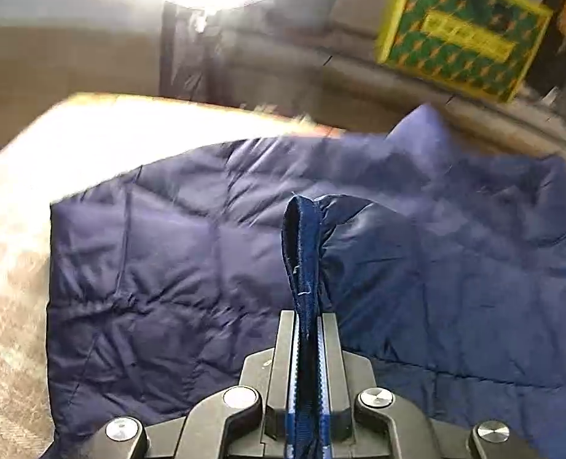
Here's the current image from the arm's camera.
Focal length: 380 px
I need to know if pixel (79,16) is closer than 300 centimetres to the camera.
yep
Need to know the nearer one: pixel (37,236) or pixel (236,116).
pixel (37,236)
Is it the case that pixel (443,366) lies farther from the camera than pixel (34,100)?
nope
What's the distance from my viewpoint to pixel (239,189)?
26.4 centimetres
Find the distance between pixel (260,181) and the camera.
27.3 centimetres
